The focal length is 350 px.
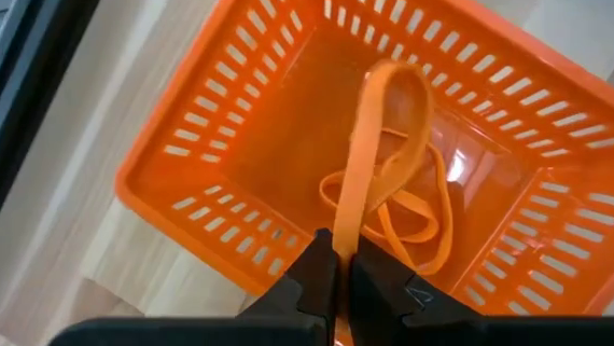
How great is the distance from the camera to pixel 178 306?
6.90 inches

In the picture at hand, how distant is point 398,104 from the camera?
0.521 feet

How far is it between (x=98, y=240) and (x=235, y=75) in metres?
0.12

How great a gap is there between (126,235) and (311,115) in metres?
0.11

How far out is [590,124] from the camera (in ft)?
0.37

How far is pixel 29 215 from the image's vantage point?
182 millimetres

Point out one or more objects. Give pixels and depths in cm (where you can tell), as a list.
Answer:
- orange rubber band [375, 148]
- orange basket [284, 127]: 16.5 cm

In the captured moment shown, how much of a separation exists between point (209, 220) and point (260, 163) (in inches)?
1.75

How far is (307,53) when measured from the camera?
0.532 ft

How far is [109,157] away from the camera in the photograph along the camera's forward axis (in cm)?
17.7

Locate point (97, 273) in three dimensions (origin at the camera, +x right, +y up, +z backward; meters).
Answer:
(-0.109, -0.052, -0.179)

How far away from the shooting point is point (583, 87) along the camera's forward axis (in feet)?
0.33

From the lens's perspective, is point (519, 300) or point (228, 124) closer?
point (519, 300)

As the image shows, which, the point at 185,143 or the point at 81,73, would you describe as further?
the point at 81,73

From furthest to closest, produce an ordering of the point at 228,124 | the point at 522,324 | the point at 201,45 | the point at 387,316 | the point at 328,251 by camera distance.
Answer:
the point at 228,124 → the point at 201,45 → the point at 328,251 → the point at 387,316 → the point at 522,324

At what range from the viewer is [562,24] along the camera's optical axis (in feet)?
0.51

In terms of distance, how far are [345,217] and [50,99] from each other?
17.1 centimetres

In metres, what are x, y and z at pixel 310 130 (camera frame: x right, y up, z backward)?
(0.002, 0.020, -0.164)
